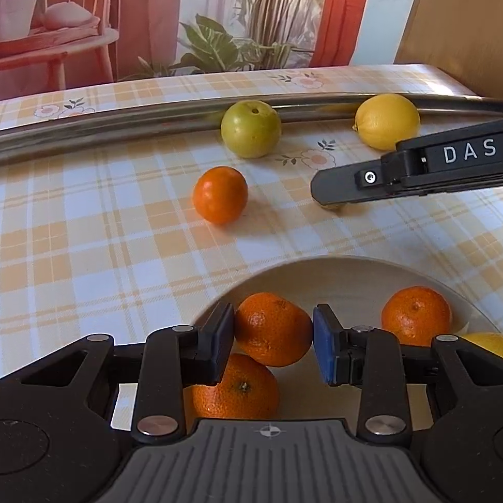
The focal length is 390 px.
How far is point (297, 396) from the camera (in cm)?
17.7
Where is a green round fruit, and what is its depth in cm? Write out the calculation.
Location: (250, 125)
Edge pixels: (220, 129), (280, 129)
Apparent size = 280 − 220 = 60 px
Physical size ≈ 4.7 cm
Distance from the camera = focal length × physical size ÷ apparent size = 390 × 4.7 ÷ 60 = 30.6 cm
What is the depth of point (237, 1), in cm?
63.8
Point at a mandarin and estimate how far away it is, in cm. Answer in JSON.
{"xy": [273, 331], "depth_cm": 13.5}
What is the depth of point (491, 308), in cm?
24.0
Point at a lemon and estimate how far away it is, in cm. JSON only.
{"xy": [385, 118], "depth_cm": 32.7}
